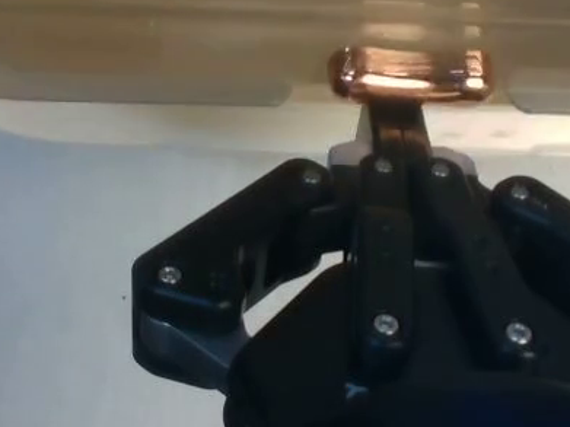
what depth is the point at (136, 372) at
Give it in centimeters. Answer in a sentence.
The point at (136, 372) lies at roughly 52.6 cm from the camera.

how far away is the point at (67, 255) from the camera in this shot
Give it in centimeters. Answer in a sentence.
The estimated depth of the point at (67, 255) from the camera is 50.0 cm.

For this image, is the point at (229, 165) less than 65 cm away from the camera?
yep

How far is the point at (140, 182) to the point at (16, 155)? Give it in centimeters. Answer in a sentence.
In the real scene, the point at (140, 182) and the point at (16, 155) are separated by 6.8 cm, point to point.

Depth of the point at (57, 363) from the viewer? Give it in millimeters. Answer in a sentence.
From the lens, the point at (57, 363) is about 520 mm away.

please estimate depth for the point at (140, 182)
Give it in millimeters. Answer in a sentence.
The distance between the lens and the point at (140, 182) is 491 mm.

